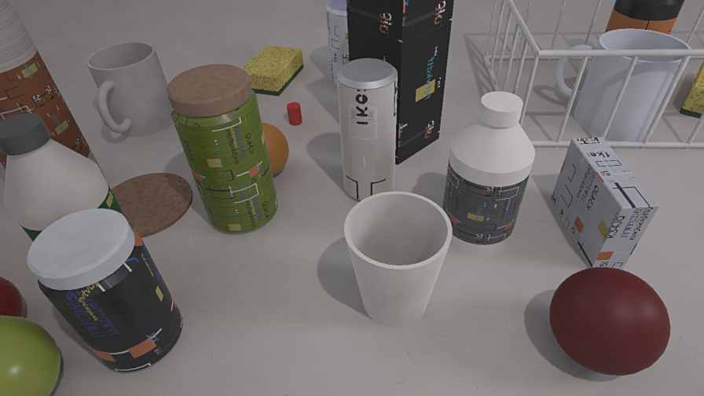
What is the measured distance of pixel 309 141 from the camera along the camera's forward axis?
54.0cm

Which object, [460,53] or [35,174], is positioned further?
[460,53]

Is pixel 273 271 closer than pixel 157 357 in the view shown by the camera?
No

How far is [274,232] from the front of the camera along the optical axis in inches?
16.81

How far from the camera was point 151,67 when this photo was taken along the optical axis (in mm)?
527

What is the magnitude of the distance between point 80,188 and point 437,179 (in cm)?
32.7

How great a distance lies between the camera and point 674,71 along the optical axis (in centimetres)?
45.7

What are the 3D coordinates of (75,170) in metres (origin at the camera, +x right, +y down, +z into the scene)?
(-0.191, -0.019, 0.306)

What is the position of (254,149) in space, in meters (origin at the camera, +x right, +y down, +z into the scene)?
(-0.083, -0.041, 0.377)

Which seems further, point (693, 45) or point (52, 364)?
point (693, 45)

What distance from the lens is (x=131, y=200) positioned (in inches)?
18.29

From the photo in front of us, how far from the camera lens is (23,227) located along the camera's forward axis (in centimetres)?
30.8

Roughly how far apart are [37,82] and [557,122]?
557mm

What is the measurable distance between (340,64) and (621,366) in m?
0.47

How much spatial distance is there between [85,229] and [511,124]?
0.978 feet

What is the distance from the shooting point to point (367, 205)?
0.33m

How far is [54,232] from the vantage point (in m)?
0.28
